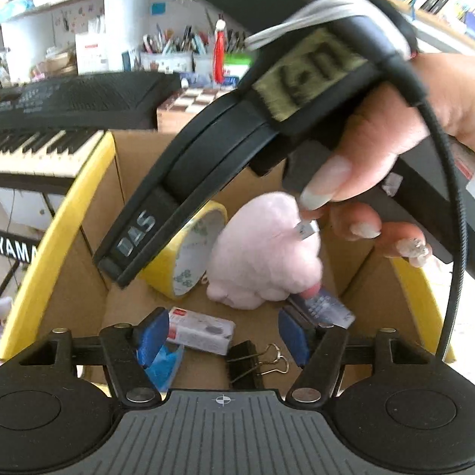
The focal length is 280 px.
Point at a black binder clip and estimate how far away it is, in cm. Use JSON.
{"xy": [246, 365], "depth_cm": 21.3}
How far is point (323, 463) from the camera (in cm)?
3.8
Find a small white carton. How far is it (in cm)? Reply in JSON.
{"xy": [201, 329], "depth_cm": 21.5}
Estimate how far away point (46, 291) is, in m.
0.147
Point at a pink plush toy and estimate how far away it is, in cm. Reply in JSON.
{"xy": [261, 247], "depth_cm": 19.3}
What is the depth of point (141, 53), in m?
0.617
